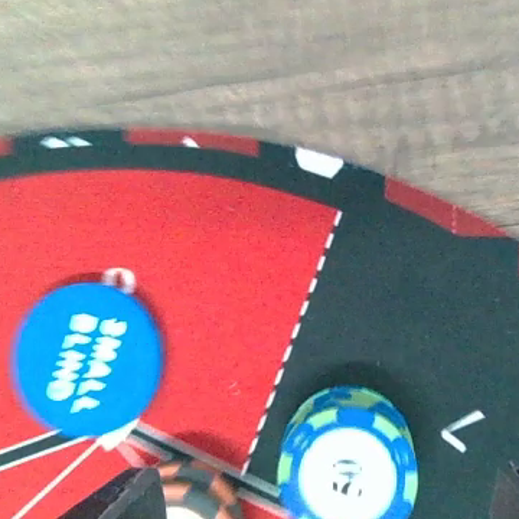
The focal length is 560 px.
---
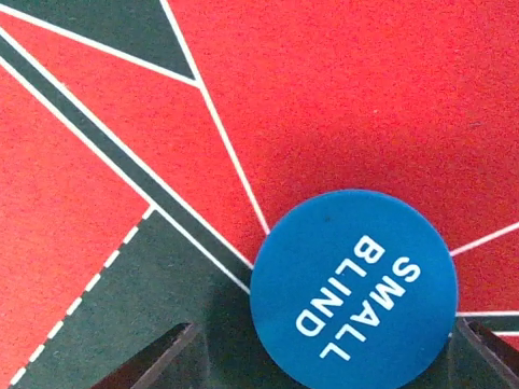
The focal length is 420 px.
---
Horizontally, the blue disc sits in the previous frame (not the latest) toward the left.
